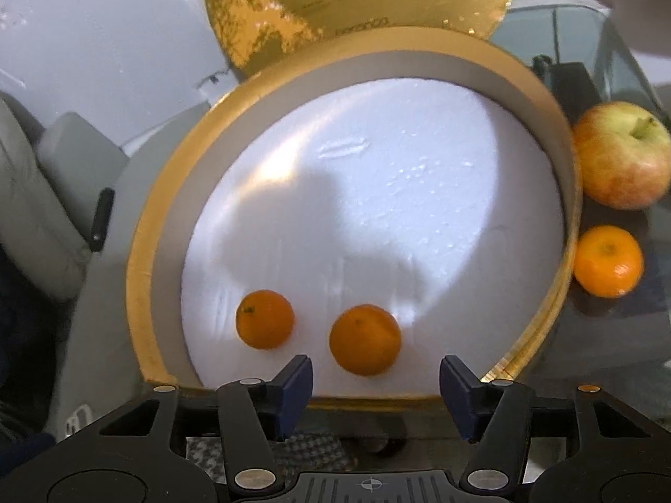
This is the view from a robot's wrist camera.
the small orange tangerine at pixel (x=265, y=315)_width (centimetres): 4
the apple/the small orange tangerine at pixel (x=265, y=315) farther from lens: small orange tangerine
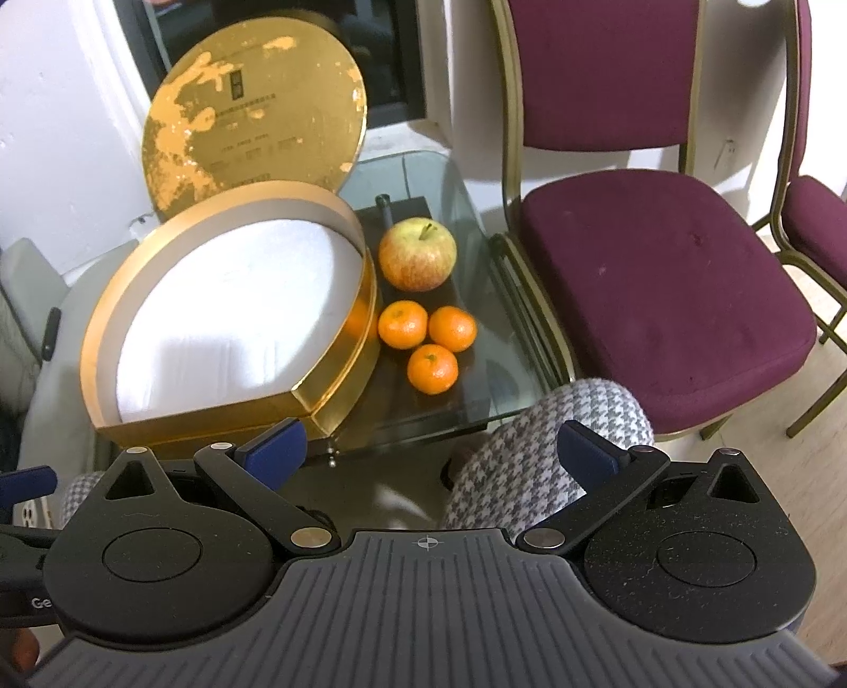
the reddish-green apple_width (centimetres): 8
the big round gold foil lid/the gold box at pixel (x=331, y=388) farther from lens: big round gold foil lid
